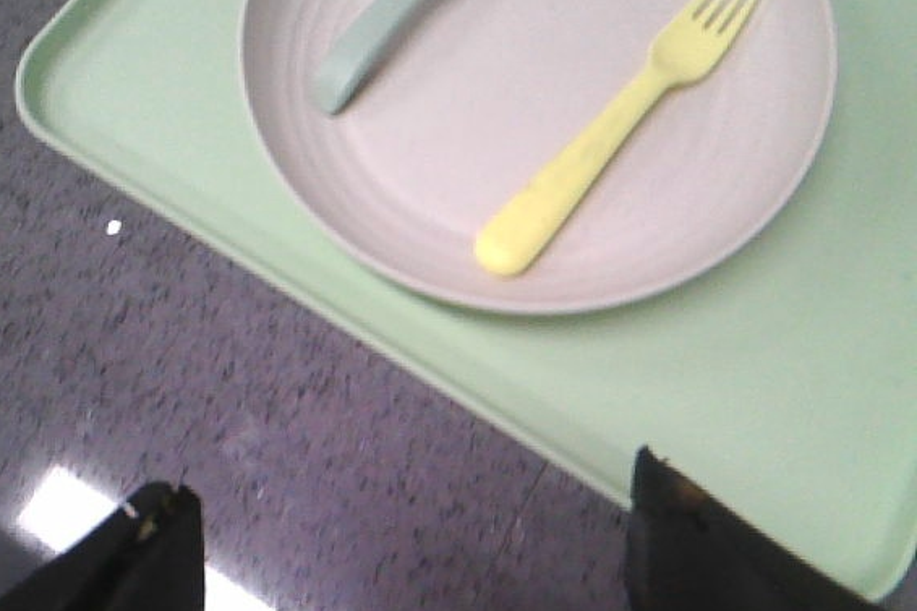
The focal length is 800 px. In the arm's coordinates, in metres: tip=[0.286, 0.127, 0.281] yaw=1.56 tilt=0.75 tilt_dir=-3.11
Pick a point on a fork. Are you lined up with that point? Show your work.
Fork: at (695, 41)
Where the gripper would land if it went straight down: (432, 599)
Error right in the image: about 0.116 m
Error up in the image: about 0.215 m
Image right, in the arm's axes = (cos(yaw), sin(yaw)) = (cos(1.56), sin(1.56)) = (0.011, 1.000)
Image up, in the arm's axes = (-sin(yaw), cos(yaw)) = (-1.000, 0.011)
Move = error right * image right + error up * image up = 0.116 * (0.011, 1.000) + 0.215 * (-1.000, 0.011) = (-0.214, 0.118) m
Goal = tip + move = (0.286, 0.127) + (-0.214, 0.118) = (0.072, 0.245) m
Distance to move = sqrt((-0.214)^2 + 0.118^2) = 0.244 m
Lined up (within 0.02 m)? 0.244 >= 0.02, so no
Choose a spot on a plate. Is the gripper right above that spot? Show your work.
Plate: at (493, 78)
Where the gripper would land if it went straight down: (432, 599)
Error right in the image: about 0.032 m
Error up in the image: about 0.202 m
Image right, in the arm's axes = (cos(yaw), sin(yaw)) = (cos(1.56), sin(1.56)) = (0.011, 1.000)
Image up, in the arm's axes = (-sin(yaw), cos(yaw)) = (-1.000, 0.011)
Move = error right * image right + error up * image up = 0.032 * (0.011, 1.000) + 0.202 * (-1.000, 0.011) = (-0.202, 0.034) m
Goal = tip + move = (0.286, 0.127) + (-0.202, 0.034) = (0.084, 0.161) m
Distance to move = sqrt((-0.202)^2 + 0.034^2) = 0.205 m
Lined up (within 0.02 m)? 0.205 >= 0.02, so no
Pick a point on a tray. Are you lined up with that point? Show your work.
Tray: at (767, 375)
Where the gripper would land if it went straight down: (432, 599)
Error right in the image: about 0.123 m
Error up in the image: about 0.074 m
Image right, in the arm's axes = (cos(yaw), sin(yaw)) = (cos(1.56), sin(1.56)) = (0.011, 1.000)
Image up, in the arm's axes = (-sin(yaw), cos(yaw)) = (-1.000, 0.011)
Move = error right * image right + error up * image up = 0.123 * (0.011, 1.000) + 0.074 * (-1.000, 0.011) = (-0.073, 0.124) m
Goal = tip + move = (0.286, 0.127) + (-0.073, 0.124) = (0.213, 0.251) m
Distance to move = sqrt((-0.073)^2 + 0.124^2) = 0.144 m
Lined up (within 0.02 m)? 0.144 >= 0.02, so no
